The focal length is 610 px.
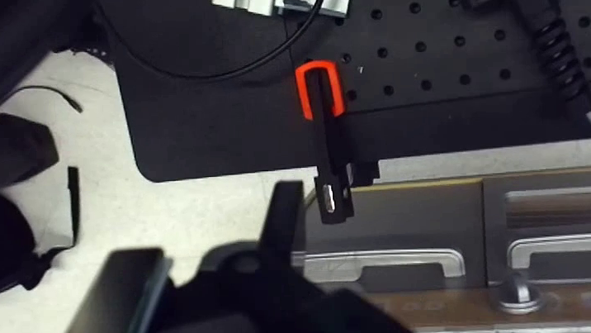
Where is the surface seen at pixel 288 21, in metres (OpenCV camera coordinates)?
(-0.004, -0.099, 0.415)

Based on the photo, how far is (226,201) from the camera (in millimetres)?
1267

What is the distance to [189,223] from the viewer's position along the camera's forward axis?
1.311m

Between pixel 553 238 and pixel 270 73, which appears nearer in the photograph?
pixel 270 73

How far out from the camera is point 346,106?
16.62 inches

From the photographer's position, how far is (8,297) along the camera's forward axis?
152.6 cm

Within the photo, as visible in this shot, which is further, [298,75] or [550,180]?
[550,180]

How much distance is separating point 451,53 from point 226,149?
0.182 m

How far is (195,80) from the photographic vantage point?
0.438m

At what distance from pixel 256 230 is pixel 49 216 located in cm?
46.5

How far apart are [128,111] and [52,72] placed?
35.50 inches

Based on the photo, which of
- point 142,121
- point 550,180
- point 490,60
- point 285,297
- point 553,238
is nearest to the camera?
point 285,297

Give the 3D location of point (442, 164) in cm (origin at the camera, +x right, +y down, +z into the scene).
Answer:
(27.6, -0.4, 111.2)

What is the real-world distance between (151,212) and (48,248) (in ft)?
0.888

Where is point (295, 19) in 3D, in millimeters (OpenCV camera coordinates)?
(1, -101, 413)

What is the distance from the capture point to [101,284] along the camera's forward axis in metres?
0.111

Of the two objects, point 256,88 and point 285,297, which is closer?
point 285,297

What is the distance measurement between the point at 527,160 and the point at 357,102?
74.6 cm

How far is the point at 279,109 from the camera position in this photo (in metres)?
0.442

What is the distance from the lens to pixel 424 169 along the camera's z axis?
112.5 centimetres

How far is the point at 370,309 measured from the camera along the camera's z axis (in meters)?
0.095

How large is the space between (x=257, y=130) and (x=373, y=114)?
90 mm

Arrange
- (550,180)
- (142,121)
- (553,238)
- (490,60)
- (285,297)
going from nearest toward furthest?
(285,297) < (490,60) < (142,121) < (553,238) < (550,180)
